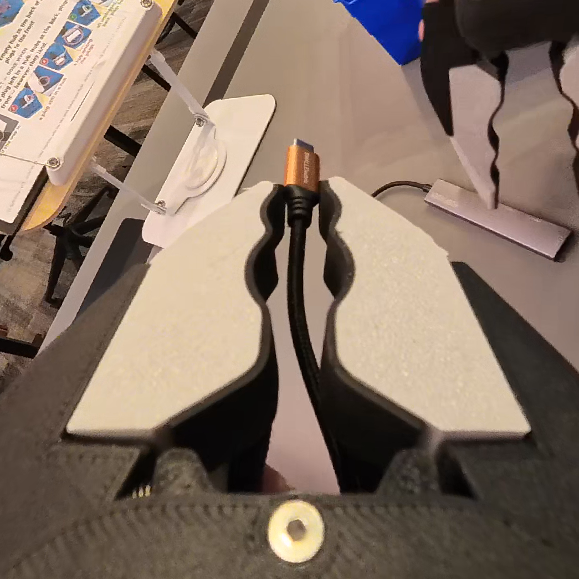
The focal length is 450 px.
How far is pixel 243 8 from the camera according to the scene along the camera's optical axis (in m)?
0.680

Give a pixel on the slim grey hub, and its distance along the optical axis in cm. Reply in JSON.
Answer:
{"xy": [510, 222], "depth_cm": 29.6}

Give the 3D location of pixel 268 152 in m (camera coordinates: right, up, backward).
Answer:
(-0.022, 0.165, -0.502)

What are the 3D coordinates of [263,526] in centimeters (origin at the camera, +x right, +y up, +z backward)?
(-0.3, -2.5, -5.5)

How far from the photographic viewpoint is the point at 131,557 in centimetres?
5.3

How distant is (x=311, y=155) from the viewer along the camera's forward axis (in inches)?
5.45

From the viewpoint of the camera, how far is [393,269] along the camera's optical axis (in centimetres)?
9.1

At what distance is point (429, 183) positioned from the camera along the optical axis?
34.8cm

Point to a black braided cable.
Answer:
[300, 271]

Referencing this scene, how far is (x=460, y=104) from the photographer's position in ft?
0.733

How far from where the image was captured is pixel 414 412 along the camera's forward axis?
0.068 meters

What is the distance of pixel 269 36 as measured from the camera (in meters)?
0.592
